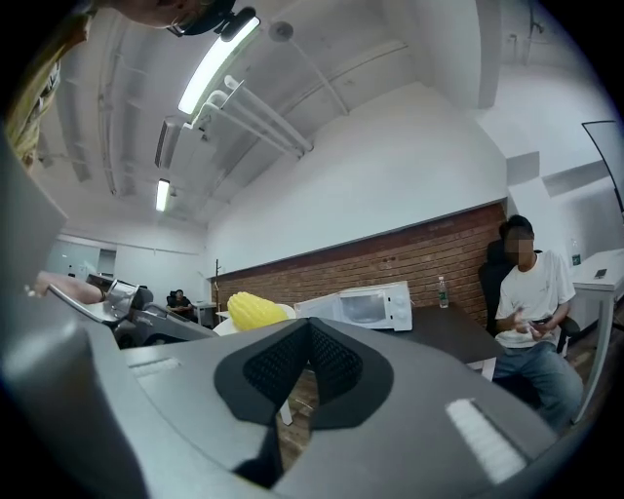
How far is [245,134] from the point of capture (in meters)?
1.748

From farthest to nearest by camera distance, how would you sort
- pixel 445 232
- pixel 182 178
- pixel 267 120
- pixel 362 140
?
pixel 182 178 → pixel 267 120 → pixel 362 140 → pixel 445 232

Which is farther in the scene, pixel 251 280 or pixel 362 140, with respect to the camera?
pixel 251 280

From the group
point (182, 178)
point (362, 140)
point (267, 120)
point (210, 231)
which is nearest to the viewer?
point (362, 140)

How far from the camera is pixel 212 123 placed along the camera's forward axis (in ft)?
4.706

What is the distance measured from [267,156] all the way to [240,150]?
1.516ft

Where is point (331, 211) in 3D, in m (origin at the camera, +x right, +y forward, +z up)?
(0.202, 1.492, 0.372)

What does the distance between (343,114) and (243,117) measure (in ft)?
4.336

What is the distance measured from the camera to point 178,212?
3.407m

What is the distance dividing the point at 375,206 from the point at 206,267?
468.8cm

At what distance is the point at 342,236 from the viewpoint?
1.388 metres

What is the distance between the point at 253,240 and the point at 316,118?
2057 mm

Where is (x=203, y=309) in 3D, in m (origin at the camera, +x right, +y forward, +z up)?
(-2.938, 3.263, -1.687)

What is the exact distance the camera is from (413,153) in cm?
104.0

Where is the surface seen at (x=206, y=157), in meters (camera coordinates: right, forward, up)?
(-1.571, 1.703, 1.326)

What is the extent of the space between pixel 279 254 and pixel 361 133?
1.780 m

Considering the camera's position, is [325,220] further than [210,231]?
No

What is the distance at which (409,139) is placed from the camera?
1.059 meters

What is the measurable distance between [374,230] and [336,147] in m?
1.129

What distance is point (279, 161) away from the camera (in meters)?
2.210

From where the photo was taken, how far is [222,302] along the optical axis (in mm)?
3192

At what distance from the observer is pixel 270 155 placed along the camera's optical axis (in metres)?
2.170
